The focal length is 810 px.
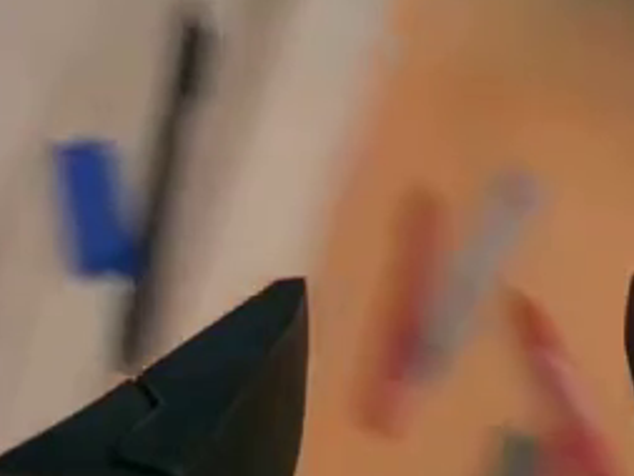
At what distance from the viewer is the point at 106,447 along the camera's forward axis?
0.065 m

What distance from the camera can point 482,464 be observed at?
274mm

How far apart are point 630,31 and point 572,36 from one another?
25 mm

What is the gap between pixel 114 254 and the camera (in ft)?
0.964

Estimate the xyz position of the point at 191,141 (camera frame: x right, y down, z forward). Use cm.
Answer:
(-4.6, -3.6, 30.6)

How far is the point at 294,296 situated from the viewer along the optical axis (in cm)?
9.9

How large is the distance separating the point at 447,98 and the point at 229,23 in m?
0.091

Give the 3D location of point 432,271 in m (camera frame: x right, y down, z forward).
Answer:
(0.042, 0.012, 0.293)

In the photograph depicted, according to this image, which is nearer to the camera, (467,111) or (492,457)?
(492,457)

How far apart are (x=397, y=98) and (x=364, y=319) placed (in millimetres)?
87

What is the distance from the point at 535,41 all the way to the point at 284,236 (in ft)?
0.427

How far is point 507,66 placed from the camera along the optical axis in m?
0.317

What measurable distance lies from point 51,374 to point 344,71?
152 millimetres

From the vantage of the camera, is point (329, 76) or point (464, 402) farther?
point (329, 76)

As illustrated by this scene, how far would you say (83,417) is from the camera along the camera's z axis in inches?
2.78

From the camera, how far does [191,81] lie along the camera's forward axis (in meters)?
0.313

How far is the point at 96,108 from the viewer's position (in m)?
0.310

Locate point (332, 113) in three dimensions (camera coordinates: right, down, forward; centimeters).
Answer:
(0.6, -4.8, 31.0)

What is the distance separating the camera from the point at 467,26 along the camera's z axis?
0.322 m

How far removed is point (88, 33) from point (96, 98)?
0.029 meters

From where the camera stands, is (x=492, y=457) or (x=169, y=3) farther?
(x=169, y=3)
